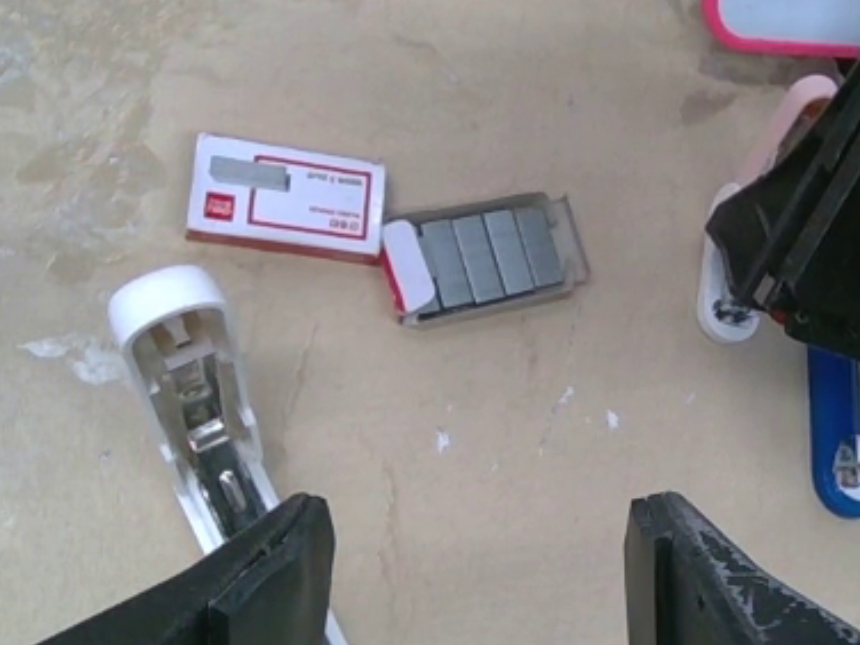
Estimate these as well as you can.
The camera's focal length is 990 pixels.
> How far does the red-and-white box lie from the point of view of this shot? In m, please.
Around 0.355 meters.
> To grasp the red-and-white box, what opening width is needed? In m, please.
Around 0.038 meters.
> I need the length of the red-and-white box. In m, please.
Around 0.067 meters.
